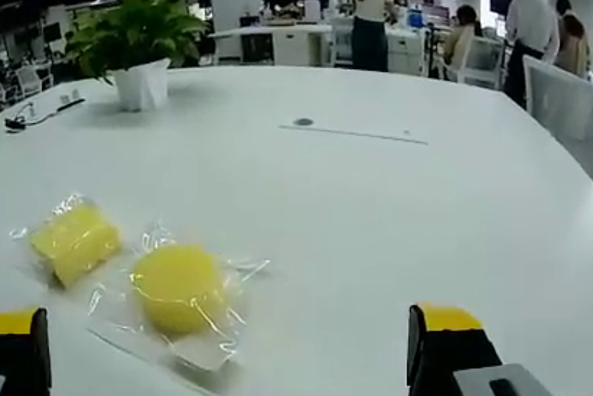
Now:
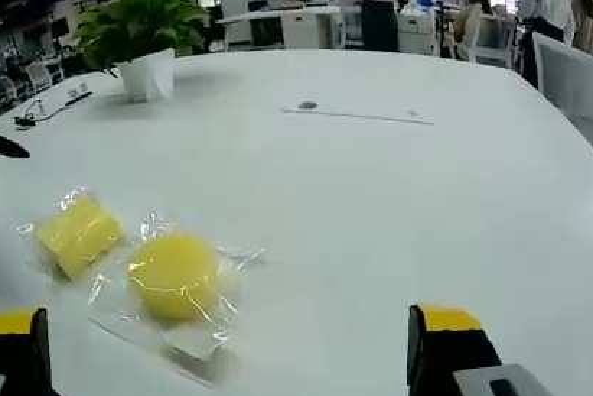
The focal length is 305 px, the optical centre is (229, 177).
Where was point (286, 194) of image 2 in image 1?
[286, 207]
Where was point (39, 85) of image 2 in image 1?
[28, 90]
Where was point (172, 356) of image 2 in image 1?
[178, 368]
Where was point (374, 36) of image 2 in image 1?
[363, 56]
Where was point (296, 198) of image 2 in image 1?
[297, 212]
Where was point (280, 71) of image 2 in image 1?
[275, 87]
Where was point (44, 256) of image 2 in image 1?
[38, 263]
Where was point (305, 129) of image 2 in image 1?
[301, 144]
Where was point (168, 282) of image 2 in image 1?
[174, 293]
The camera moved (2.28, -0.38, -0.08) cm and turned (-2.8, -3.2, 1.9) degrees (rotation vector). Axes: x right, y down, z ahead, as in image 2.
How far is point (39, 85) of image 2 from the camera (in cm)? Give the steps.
In image 1: (28, 90)
Lens distortion: too large to triangulate
Depth by eye: about 490.1 cm
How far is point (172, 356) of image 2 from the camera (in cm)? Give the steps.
In image 1: (178, 368)
Lens distortion: too large to triangulate
Depth by eye: about 21.4 cm
